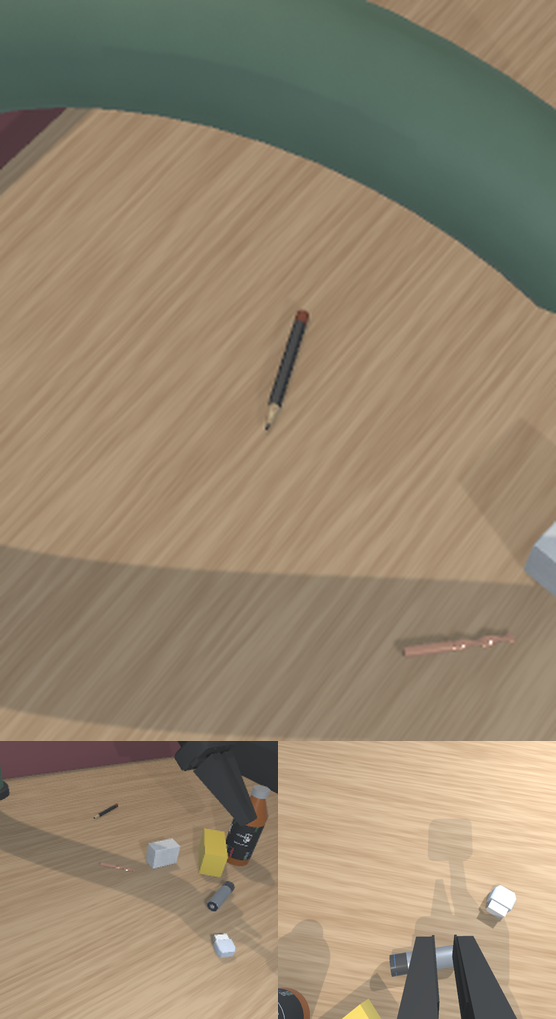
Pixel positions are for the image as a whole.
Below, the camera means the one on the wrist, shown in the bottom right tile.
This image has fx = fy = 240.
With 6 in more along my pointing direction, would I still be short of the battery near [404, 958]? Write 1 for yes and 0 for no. 0
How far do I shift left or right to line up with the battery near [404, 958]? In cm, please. Looks like 2.5 cm to the left.
